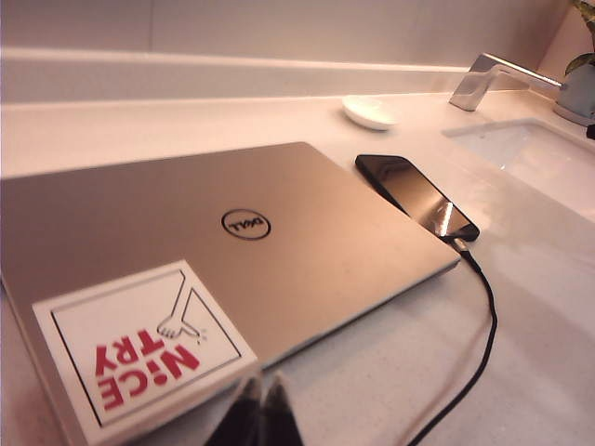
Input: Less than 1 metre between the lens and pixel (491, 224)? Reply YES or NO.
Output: YES
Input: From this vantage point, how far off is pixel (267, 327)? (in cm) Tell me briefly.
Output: The camera sees pixel (267, 327) at a depth of 26.1 centimetres.
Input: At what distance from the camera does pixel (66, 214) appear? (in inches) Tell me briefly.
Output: The camera is separated from pixel (66, 214) by 11.6 inches.
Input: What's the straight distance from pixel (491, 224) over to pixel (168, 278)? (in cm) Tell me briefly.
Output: Pixel (491, 224) and pixel (168, 278) sit about 38.0 centimetres from each other.
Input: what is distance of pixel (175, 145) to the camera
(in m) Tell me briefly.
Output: Measured from the camera, pixel (175, 145) is 0.456 metres away.
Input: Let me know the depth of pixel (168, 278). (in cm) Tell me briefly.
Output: Relative to the camera, pixel (168, 278) sits at a depth of 27.2 centimetres.
